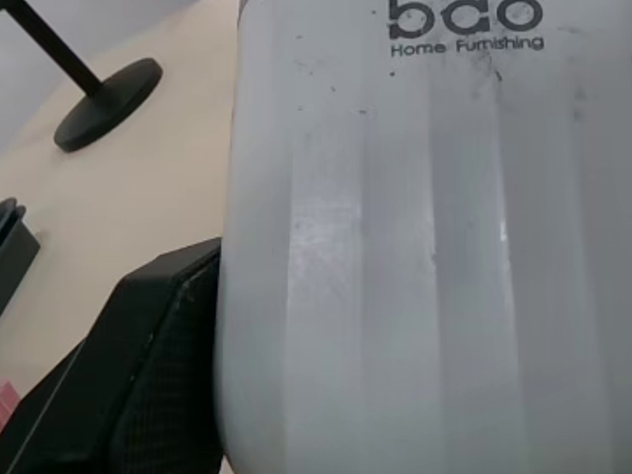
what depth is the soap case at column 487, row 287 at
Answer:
0.067 m
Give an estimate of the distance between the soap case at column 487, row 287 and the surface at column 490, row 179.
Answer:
0.012 m
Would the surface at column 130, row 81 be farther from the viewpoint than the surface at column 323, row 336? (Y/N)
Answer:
Y
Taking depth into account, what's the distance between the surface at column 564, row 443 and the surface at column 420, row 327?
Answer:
0.017 m
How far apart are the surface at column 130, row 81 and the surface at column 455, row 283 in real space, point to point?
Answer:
0.504 m
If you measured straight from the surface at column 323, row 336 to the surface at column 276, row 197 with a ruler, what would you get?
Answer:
0.017 m
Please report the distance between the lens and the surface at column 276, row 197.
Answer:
0.078 m
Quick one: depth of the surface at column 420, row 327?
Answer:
0.068 m
